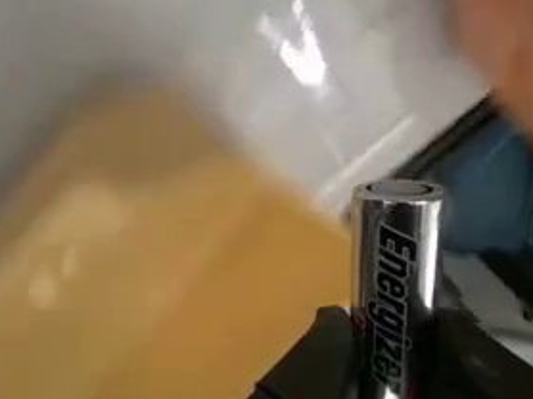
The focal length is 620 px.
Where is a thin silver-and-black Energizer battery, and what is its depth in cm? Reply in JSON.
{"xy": [395, 204], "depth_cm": 8.3}
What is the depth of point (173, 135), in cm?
21.1
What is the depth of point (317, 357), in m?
0.082
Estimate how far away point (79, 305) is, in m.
0.239
